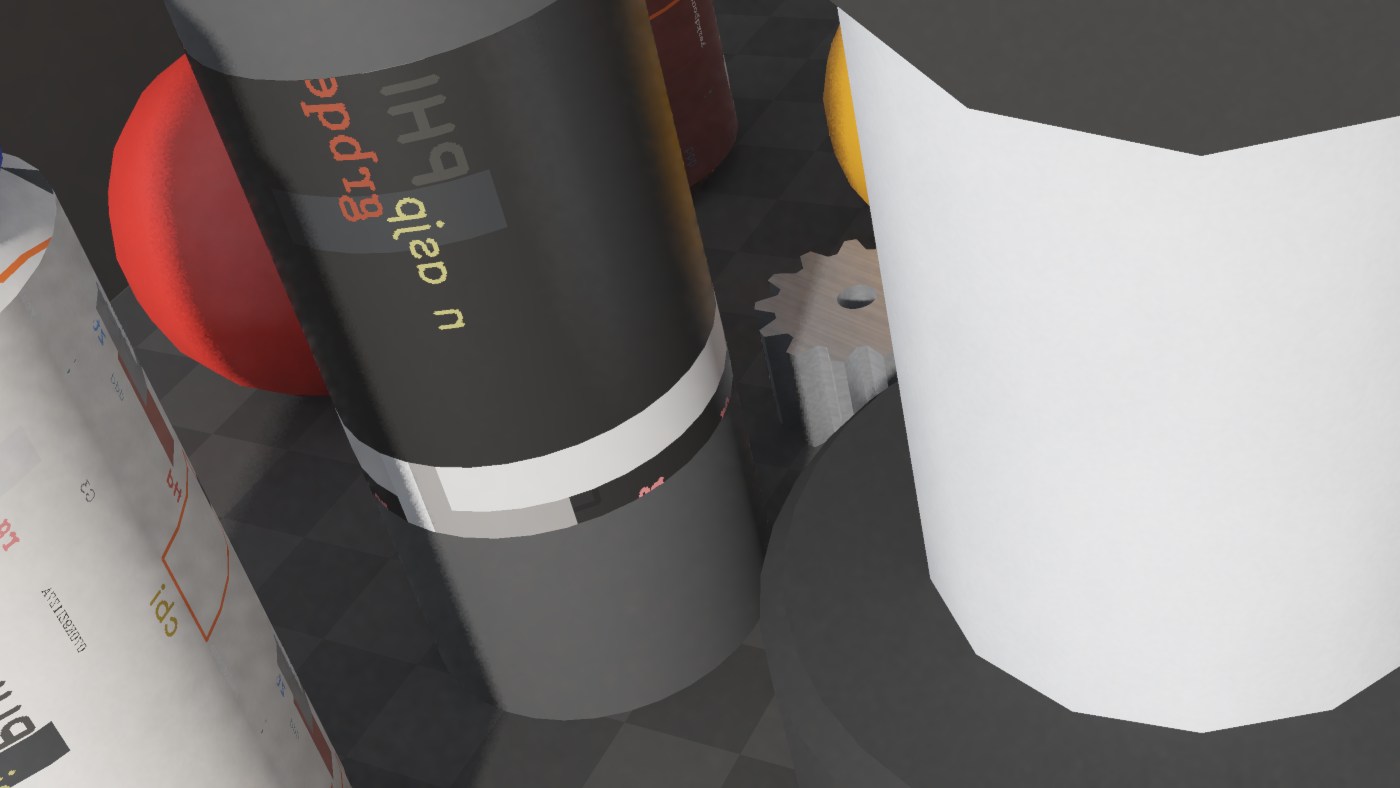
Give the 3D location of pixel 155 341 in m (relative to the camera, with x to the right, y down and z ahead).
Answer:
(-0.123, -0.012, 0.386)

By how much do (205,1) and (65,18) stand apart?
648mm

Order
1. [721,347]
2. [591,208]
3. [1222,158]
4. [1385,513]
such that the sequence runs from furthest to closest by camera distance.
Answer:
[721,347], [591,208], [1385,513], [1222,158]

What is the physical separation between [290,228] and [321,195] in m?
0.010

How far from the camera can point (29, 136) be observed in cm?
78.3

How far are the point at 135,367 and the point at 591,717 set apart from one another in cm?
10.8

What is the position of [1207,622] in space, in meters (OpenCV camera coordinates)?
(0.057, 0.025, 0.190)

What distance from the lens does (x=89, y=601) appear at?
0.576 ft

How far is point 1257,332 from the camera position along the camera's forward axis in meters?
0.166

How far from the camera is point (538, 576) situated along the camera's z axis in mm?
251

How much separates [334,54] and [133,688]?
0.075 metres

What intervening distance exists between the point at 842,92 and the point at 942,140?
0.530 ft

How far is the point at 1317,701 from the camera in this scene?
20.0 cm

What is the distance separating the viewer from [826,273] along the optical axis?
31.6cm

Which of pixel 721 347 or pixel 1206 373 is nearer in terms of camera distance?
pixel 1206 373

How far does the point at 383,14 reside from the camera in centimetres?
19.6

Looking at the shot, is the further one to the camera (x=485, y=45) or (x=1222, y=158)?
(x=485, y=45)

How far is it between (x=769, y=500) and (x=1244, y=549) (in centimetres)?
12.7

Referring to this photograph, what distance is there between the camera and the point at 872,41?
0.171 metres

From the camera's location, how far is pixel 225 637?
0.198 m

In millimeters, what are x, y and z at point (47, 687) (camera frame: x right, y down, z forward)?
(-67, 30, 174)

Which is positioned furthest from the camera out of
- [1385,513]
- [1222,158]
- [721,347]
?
[721,347]

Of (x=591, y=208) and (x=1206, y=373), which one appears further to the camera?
(x=591, y=208)
